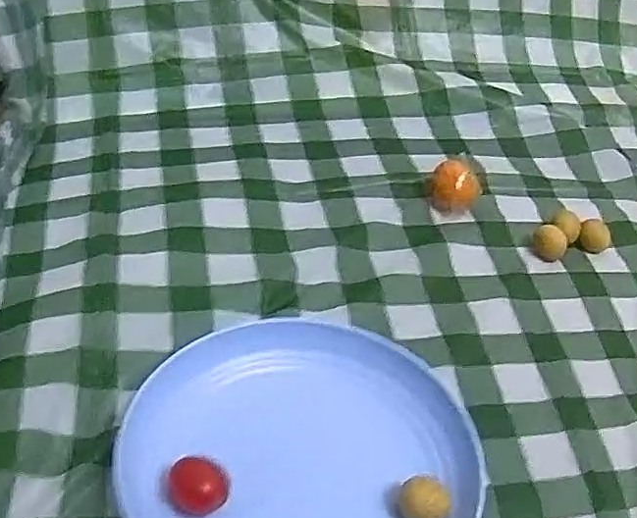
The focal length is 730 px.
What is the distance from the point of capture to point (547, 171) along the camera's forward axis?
62.6 cm

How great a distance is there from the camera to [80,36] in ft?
2.067

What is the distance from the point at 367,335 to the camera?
0.434m

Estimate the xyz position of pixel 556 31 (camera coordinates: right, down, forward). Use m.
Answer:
(0.259, -0.247, 0.727)

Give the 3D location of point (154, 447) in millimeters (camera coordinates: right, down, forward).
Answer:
(-86, 100, 371)

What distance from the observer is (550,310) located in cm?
50.2

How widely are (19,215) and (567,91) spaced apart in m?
0.536

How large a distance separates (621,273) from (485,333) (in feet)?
0.487

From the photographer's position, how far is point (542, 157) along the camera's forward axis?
0.642m

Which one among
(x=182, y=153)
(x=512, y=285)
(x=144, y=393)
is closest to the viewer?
(x=144, y=393)

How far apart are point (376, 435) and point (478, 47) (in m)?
0.463

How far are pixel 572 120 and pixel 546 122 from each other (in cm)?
2.7

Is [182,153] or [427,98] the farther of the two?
[427,98]

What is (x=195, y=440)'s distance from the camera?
15.07 inches

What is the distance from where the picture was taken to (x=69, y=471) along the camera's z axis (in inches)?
14.16

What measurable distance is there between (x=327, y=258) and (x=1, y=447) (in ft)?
0.846

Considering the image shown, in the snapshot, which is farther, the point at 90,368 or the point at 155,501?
the point at 90,368

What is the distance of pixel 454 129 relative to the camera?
0.657 meters

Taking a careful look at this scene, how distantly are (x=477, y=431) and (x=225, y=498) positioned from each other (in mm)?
159

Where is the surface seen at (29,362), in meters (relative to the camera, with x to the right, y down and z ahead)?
(-0.171, 0.059, 0.407)

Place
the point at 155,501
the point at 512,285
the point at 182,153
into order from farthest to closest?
the point at 182,153 → the point at 512,285 → the point at 155,501

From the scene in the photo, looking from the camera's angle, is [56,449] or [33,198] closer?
[56,449]

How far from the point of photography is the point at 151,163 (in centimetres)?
58.1
